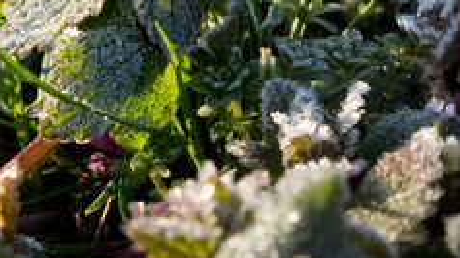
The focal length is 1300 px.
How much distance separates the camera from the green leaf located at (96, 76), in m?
0.247m

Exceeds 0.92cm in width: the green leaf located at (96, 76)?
Yes

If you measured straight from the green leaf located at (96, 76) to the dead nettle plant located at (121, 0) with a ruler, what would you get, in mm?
17mm

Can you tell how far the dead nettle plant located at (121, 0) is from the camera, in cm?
25.4cm

